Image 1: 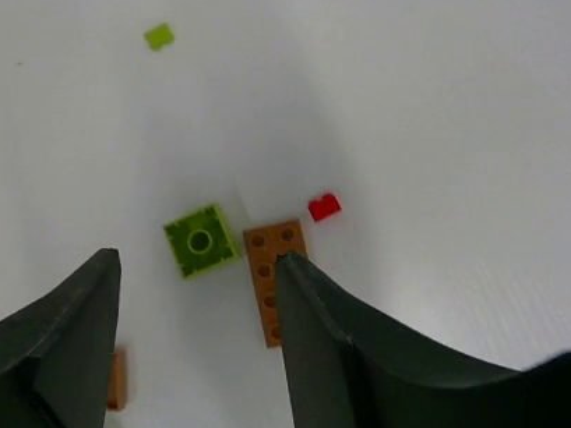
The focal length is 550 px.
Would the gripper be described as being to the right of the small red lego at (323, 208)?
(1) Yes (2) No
(2) No
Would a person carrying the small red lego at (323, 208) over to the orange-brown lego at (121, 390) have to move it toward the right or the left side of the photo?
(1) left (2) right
(1) left
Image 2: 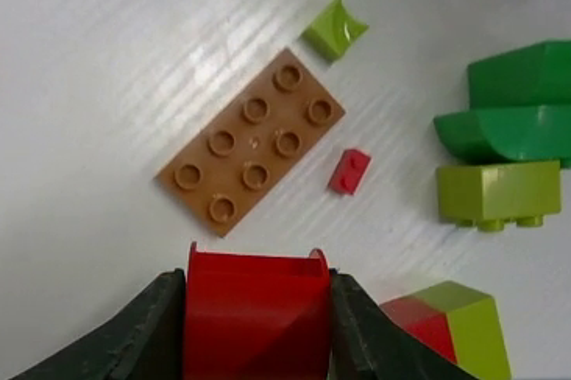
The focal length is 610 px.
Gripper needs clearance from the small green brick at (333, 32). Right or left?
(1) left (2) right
(1) left
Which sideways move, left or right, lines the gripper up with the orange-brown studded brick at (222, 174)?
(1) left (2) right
(1) left
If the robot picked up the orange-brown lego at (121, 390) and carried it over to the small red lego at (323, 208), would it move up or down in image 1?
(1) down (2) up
(2) up
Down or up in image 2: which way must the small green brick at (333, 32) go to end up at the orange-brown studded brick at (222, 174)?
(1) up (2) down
(2) down
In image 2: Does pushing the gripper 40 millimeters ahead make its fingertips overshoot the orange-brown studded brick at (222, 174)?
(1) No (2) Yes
(1) No
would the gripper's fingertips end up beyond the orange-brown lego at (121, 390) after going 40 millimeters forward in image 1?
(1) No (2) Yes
(2) Yes
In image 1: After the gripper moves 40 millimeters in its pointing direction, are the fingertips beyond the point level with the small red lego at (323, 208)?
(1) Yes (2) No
(2) No
